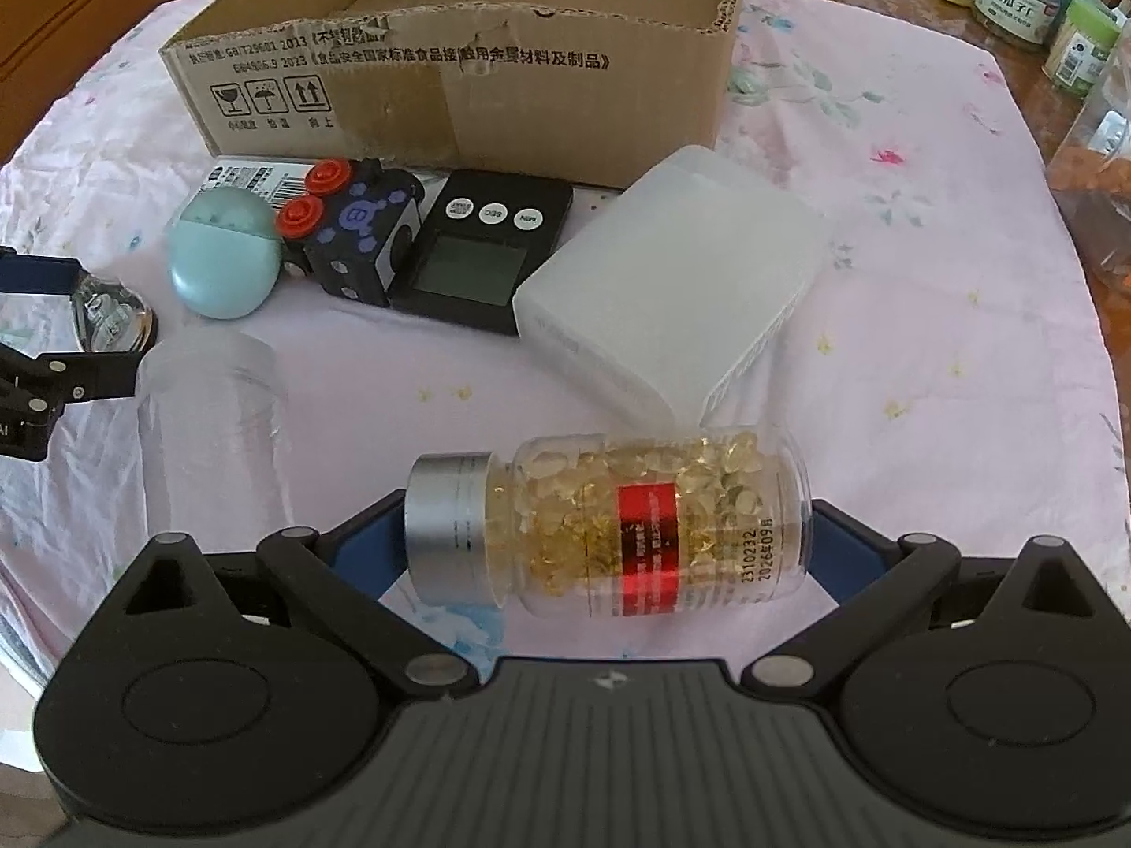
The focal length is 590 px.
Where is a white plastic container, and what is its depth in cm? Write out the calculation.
Position in the image: (685, 277)
Edge pixels: (595, 220), (761, 349)
Span in pixels = √((761 − 595)² + (349 − 220)²) = 210 px
Real span ≈ 6.1 cm
Distance = focal length × real span / span in pixels = 590 × 6.1 / 210 = 17.1 cm
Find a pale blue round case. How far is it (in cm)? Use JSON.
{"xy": [221, 244], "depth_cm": 17.7}
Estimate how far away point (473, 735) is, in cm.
4.5
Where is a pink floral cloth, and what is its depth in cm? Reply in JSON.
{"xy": [939, 380], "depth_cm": 18.6}
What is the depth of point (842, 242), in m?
0.216
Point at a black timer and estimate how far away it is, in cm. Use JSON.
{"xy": [492, 227], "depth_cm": 20.4}
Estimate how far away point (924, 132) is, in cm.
26.1
